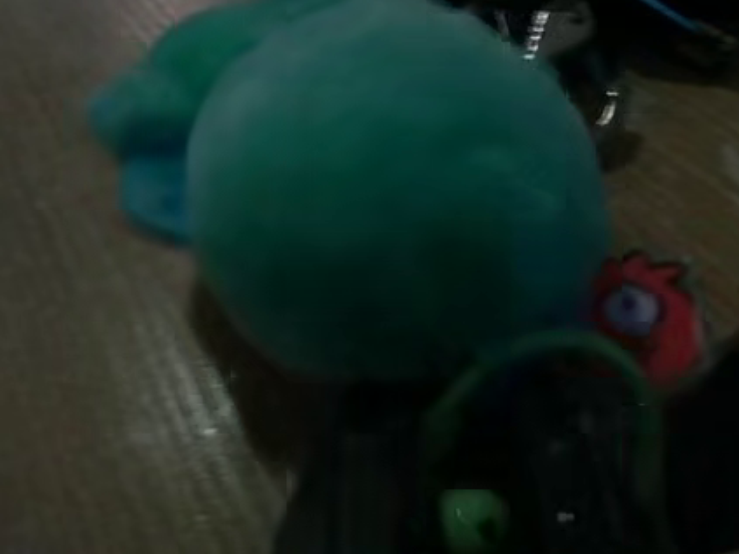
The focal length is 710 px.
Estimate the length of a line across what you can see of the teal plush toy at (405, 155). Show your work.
Real size ~ 5.7 cm
Edge pixels: (190, 242), (561, 93)
Apparent size = sqrt((561 - 190)**2 + (242 - 93)**2) = 400 px
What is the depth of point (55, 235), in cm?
15.1
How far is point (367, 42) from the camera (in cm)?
9.2
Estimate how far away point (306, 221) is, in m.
0.087
